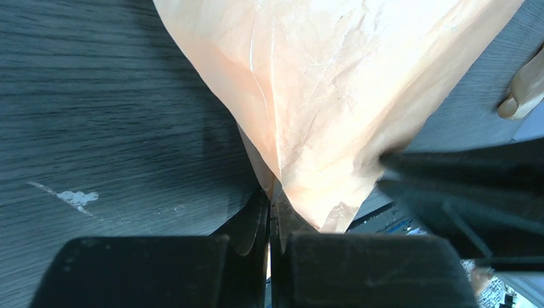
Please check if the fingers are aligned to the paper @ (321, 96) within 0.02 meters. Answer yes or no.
No
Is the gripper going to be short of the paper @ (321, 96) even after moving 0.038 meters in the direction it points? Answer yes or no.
No
